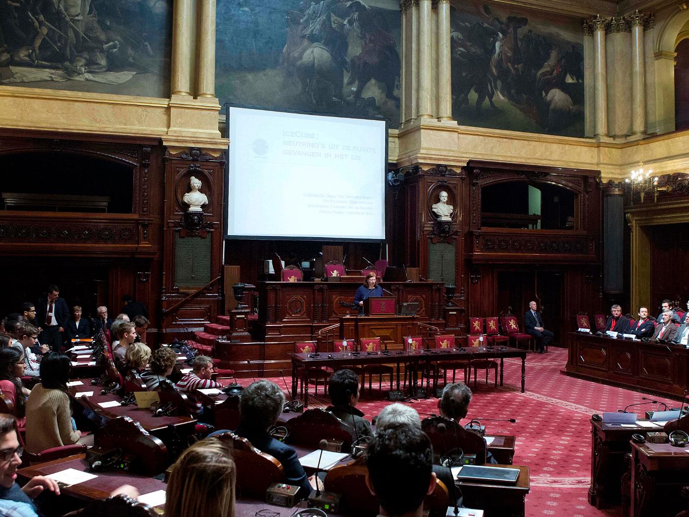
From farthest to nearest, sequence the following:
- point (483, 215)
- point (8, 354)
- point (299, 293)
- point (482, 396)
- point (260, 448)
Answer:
point (483, 215) → point (299, 293) → point (482, 396) → point (8, 354) → point (260, 448)

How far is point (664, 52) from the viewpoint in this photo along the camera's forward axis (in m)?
16.8

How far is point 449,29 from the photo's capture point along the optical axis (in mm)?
16092

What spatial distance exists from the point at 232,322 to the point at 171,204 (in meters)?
3.35

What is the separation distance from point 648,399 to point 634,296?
24.5 ft

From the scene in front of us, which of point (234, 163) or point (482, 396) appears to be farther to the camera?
point (234, 163)

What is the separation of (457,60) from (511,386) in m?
9.04

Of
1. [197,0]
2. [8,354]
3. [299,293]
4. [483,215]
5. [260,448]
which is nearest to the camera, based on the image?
[260,448]

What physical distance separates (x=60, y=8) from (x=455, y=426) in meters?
13.1

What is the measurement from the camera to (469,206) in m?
16.0

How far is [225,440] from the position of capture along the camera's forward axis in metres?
3.04

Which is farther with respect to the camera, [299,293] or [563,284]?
[563,284]

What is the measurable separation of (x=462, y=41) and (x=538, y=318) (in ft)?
23.5

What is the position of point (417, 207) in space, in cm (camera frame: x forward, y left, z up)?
(1541, -172, 120)

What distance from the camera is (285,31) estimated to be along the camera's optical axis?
15652mm

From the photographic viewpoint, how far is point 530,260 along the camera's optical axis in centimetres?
1615

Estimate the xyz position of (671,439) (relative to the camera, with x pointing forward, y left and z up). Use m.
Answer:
(4.38, -2.17, -1.20)

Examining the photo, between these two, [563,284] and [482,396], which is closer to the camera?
[482,396]

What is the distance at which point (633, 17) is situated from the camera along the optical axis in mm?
17031

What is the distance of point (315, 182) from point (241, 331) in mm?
4380

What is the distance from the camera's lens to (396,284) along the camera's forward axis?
41.9 ft

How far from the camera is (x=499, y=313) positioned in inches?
669

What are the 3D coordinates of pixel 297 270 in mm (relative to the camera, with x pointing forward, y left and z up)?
(13133, 951, -230)
